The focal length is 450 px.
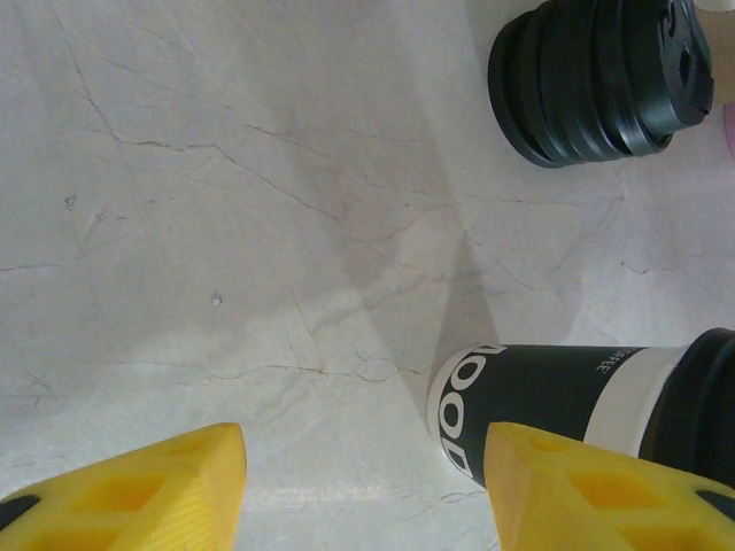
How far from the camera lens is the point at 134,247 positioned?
16.5 centimetres

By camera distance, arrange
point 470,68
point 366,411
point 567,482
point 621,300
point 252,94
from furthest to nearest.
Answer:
point 621,300
point 470,68
point 366,411
point 252,94
point 567,482

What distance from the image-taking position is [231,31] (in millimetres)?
183

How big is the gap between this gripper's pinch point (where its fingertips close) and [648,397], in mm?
91

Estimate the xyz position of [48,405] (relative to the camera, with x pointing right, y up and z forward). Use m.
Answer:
(-0.106, -0.044, 0.151)

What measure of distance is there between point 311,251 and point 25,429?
119mm

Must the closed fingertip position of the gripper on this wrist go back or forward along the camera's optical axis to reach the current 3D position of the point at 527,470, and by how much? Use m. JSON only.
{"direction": "back", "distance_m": 0.022}

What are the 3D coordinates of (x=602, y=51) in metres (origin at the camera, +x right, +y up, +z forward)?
(0.108, 0.101, 0.200)

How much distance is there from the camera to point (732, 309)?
36.5 cm

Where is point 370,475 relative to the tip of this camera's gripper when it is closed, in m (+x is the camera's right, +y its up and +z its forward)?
(0.004, -0.057, 0.115)

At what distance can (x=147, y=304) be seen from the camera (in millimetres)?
166

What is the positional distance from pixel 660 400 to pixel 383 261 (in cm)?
12.2

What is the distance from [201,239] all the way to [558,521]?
0.502 feet

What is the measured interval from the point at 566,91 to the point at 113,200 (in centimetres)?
20.5

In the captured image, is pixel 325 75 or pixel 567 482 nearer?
pixel 567 482

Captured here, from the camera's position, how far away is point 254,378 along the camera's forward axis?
0.184 metres

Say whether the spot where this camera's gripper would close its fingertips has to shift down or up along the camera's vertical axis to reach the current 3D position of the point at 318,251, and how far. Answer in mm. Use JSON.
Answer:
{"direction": "up", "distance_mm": 46}

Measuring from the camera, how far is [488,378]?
0.193 metres

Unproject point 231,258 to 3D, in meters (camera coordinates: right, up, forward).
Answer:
(-0.052, 0.007, 0.181)

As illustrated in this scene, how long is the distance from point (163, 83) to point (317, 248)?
8.8 cm

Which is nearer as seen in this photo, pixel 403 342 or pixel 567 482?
pixel 567 482

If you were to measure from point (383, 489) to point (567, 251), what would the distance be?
175 millimetres

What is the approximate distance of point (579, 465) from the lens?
0.070 metres

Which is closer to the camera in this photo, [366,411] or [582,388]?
[582,388]

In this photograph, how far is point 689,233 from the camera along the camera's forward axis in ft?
1.109

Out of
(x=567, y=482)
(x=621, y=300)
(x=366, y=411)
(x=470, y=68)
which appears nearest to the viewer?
(x=567, y=482)

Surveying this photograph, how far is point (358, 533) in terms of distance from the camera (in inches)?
8.04
